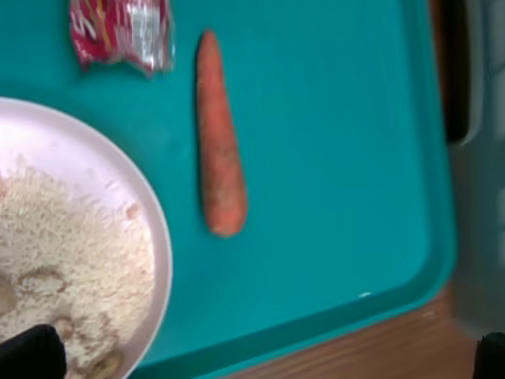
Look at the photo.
Q: If I draw an arrow from the red crinkled snack wrapper to the gripper, does it point left or right?
A: right
Q: Would the centre of the photo get closer to the tray at (339, 256) if the tray at (339, 256) were nudged slightly rightward?
A: no
Q: Say the red crinkled snack wrapper is blown leftward. Does it drift toward the edge or the middle of the image?
A: the edge
